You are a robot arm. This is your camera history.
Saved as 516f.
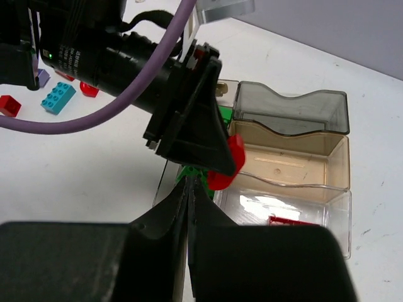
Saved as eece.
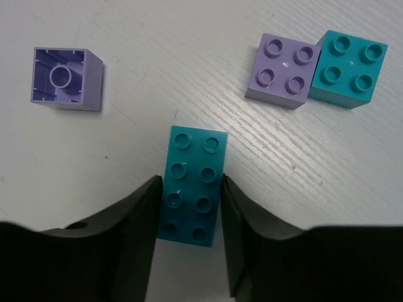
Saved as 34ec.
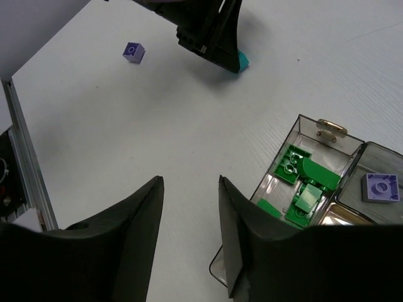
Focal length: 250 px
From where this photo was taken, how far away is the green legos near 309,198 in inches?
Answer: Around 11.6 inches.
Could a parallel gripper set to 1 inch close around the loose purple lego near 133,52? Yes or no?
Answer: No.
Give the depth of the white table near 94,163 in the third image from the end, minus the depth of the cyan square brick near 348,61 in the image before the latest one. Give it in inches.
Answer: 11.9 inches.
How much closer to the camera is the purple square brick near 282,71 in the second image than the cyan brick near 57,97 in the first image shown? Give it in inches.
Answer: 14.0 inches.
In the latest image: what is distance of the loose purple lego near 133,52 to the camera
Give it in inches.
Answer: Around 19.5 inches.
